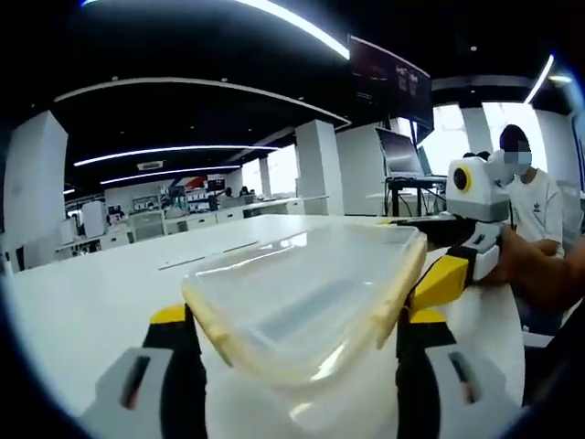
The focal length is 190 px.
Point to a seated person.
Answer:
[535,197]

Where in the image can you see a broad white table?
[82, 302]

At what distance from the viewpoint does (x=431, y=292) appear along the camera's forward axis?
0.259ft

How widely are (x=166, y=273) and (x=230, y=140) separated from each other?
516.6 cm

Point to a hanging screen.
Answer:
[388, 79]

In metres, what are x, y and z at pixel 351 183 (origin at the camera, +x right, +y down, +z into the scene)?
(1.399, -0.910, 4.824)

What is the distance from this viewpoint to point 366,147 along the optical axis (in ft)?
14.51

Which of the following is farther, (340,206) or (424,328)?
(340,206)

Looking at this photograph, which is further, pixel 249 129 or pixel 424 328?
pixel 249 129

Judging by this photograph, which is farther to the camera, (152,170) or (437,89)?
(152,170)

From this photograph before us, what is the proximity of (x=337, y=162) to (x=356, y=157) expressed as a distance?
0.56 meters

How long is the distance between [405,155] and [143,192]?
6202mm

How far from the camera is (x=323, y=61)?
2.19 metres

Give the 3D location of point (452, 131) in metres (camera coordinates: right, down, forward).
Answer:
(3.510, -1.980, 2.988)

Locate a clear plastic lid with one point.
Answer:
[302,298]

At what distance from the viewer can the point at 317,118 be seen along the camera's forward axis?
428.5cm

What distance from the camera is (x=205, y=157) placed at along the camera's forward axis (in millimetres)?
5182

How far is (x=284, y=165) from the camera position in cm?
547.2

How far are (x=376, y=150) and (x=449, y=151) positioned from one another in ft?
6.11

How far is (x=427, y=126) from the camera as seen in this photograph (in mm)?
854

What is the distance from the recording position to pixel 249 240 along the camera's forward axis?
1.939 ft
